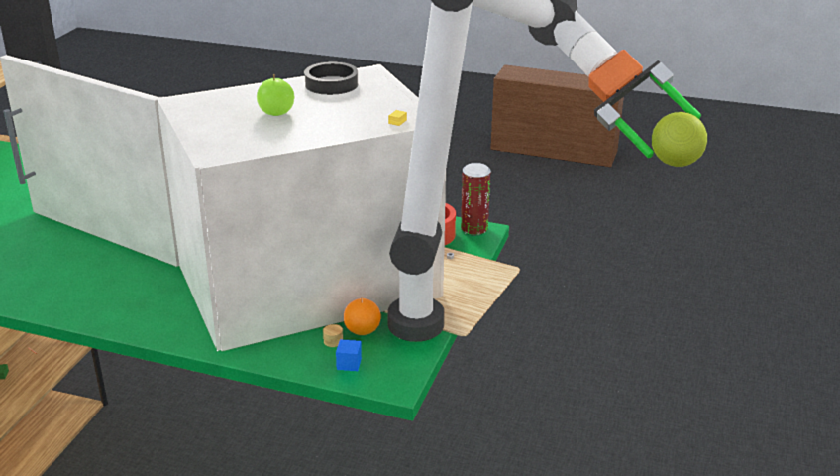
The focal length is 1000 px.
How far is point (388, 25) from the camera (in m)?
5.26
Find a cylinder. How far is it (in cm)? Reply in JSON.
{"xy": [332, 335], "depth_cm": 160.4}
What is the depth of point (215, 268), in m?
1.52
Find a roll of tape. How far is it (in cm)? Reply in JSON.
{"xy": [331, 84], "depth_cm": 166.6}
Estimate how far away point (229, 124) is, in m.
1.57
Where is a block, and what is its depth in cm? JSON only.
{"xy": [349, 355], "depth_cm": 154.8}
